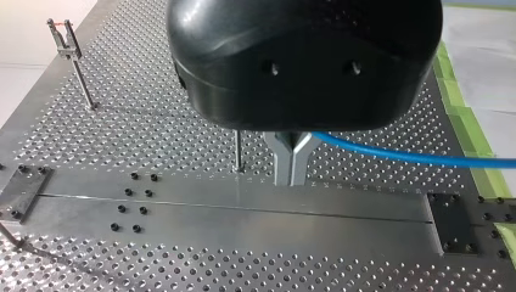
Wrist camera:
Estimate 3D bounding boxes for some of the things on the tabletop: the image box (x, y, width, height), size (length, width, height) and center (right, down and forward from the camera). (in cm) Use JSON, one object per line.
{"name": "thin metal rod", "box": [234, 130, 9, 42], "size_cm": [1.8, 1.0, 6.5], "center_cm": [-2.9, 1.0, 57.0]}

